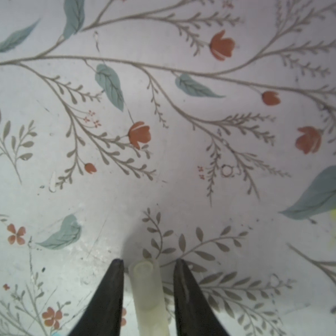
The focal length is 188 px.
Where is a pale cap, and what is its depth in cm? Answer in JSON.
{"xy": [148, 290], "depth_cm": 9.6}
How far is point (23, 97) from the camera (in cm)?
9.9
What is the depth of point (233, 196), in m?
0.091
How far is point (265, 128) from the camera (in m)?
0.087
